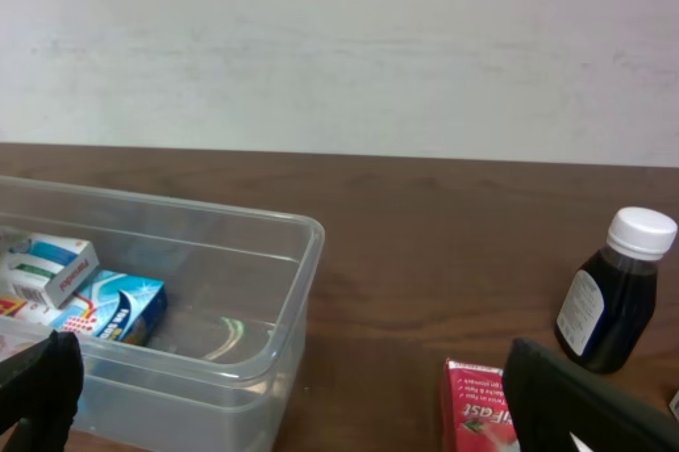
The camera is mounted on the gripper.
> Relative to the hand, does the container at (x=186, y=393) fall on the left or right?
Left.
> Relative to the hand, does the white cap fall on the left or right?
Right.
> Relative to the hand, does the red box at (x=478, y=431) fall on the left or right?
Right.
> what's the forward distance to the container at (x=186, y=393) from the fingertips along the gripper's pointing direction
6.8 cm.
